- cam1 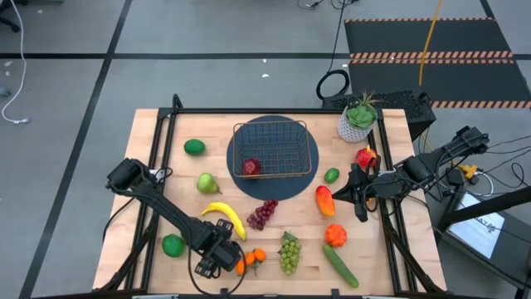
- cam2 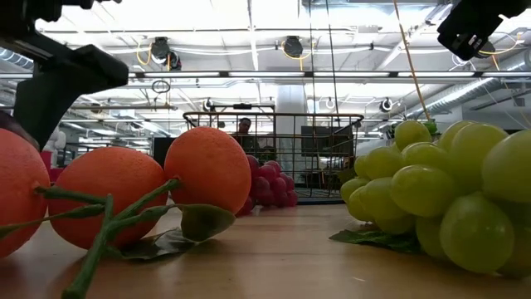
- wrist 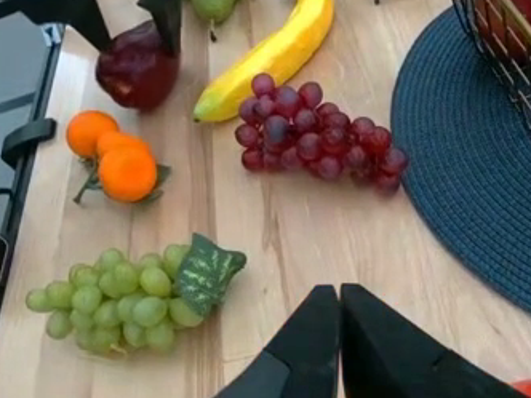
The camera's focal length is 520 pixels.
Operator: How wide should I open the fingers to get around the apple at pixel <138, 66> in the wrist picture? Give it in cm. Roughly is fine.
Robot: 7 cm or so.
